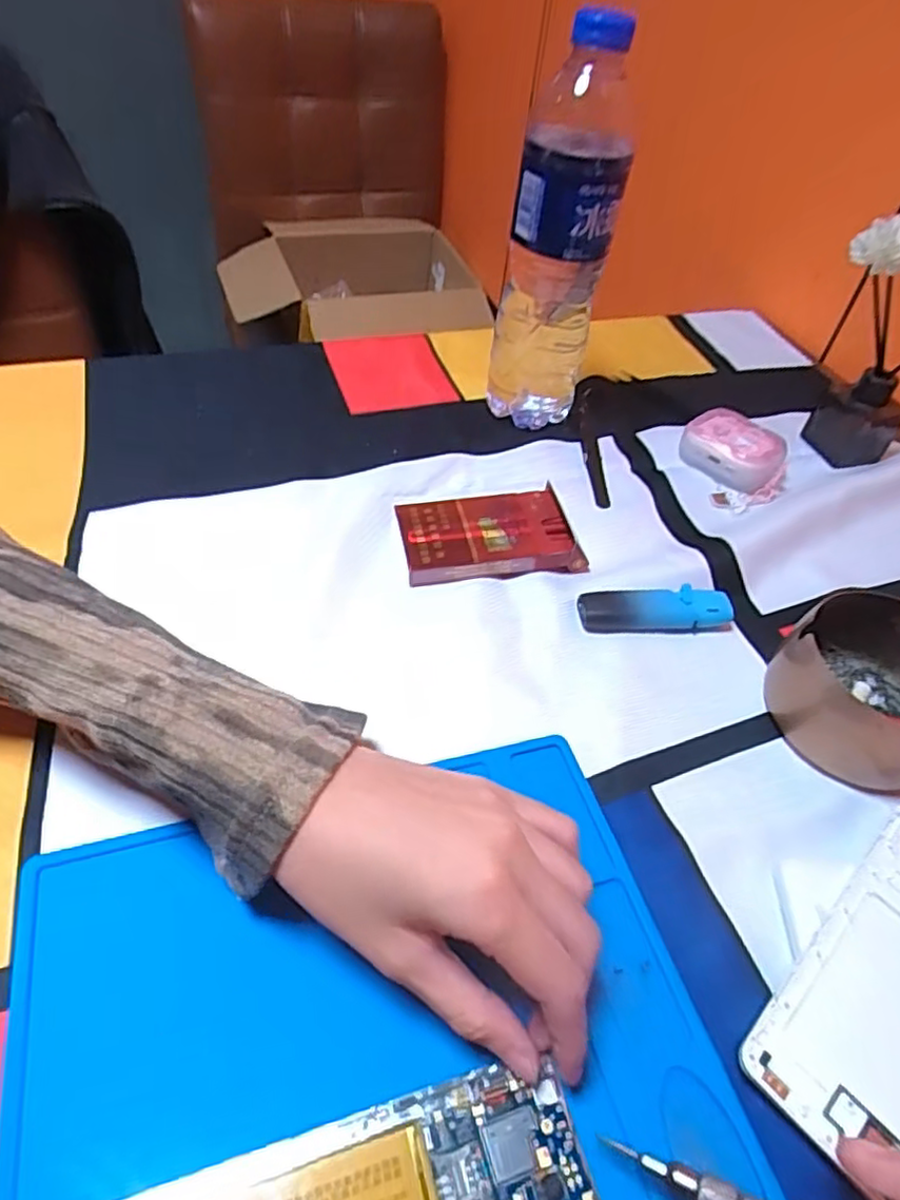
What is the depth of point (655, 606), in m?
0.38
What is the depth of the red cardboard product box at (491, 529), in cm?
40.6
